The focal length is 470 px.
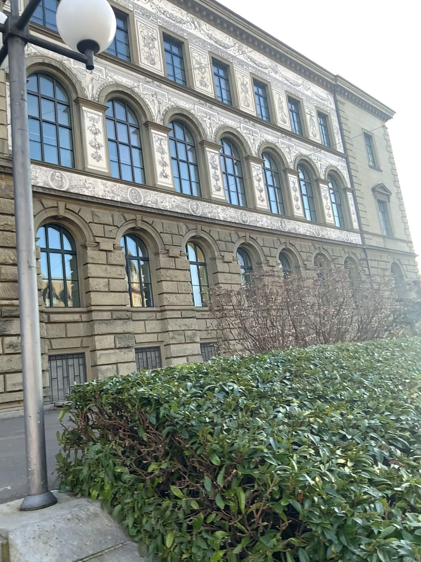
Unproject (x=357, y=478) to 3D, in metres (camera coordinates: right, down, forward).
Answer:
(0.62, 0.86, 1.97)

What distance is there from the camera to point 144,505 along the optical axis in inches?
93.5

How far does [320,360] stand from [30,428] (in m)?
1.97

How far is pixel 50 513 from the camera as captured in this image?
8.39ft

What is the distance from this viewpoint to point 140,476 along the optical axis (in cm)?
247

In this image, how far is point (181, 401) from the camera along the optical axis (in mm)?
2422

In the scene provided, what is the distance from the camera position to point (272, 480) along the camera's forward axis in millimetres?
1951

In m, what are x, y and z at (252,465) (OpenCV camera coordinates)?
(0.19, 0.85, 2.09)

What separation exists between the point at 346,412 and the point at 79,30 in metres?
3.46

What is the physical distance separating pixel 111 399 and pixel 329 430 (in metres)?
1.28

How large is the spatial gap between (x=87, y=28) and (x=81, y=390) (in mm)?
2820

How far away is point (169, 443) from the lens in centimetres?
239

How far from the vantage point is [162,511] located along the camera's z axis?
228 centimetres

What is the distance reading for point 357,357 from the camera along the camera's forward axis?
11.5 ft

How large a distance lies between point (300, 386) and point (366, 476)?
0.83 meters

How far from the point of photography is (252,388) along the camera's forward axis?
2.66 m

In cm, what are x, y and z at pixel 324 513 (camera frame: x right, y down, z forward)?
(44, 91, 178)
